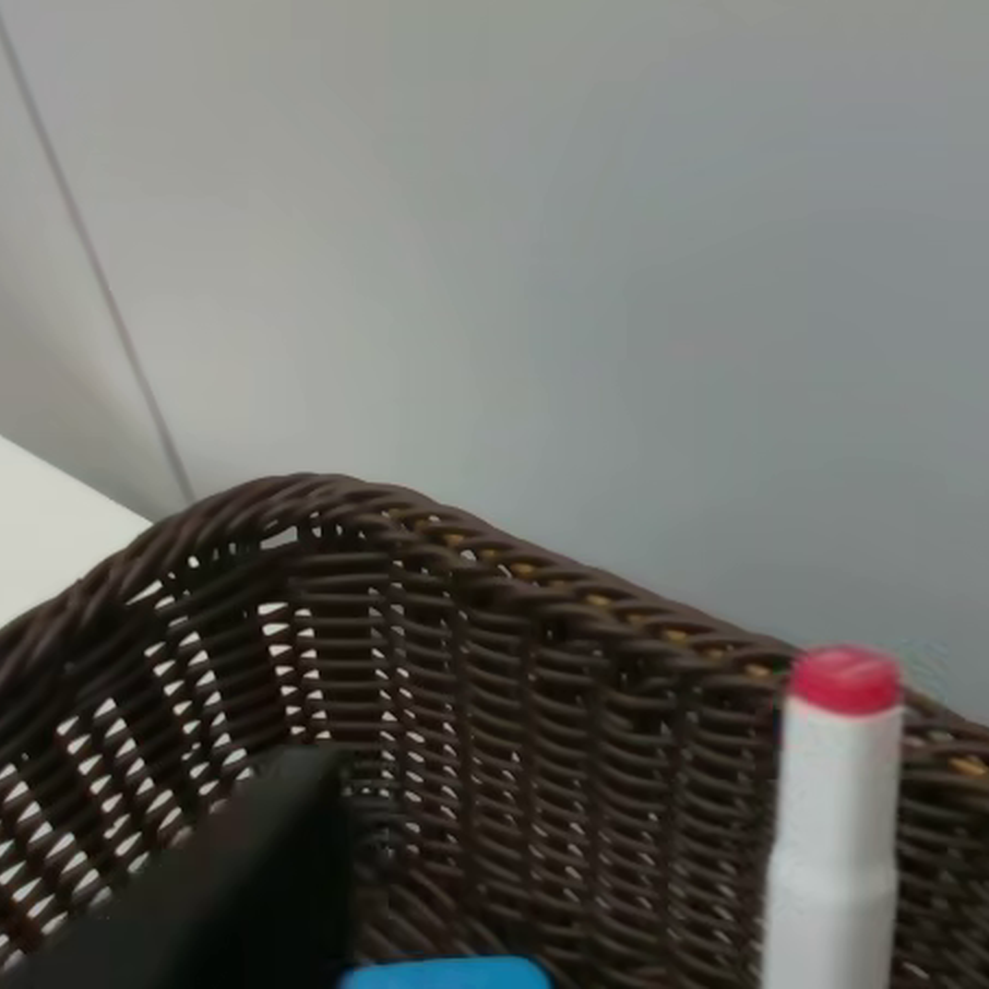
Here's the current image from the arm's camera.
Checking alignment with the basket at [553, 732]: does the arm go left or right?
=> left
